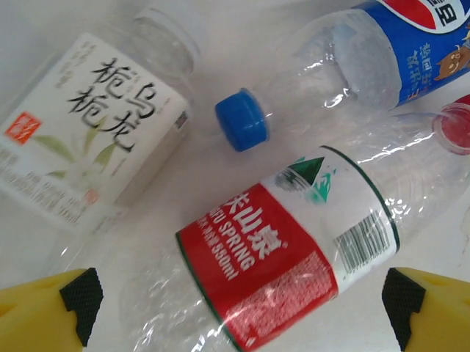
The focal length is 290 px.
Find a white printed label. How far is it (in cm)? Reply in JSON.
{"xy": [81, 136], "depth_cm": 12.8}
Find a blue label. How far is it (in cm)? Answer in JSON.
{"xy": [427, 31], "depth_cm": 14.9}
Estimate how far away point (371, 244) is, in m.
0.130
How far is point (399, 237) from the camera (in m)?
0.135
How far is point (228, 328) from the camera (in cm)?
11.7
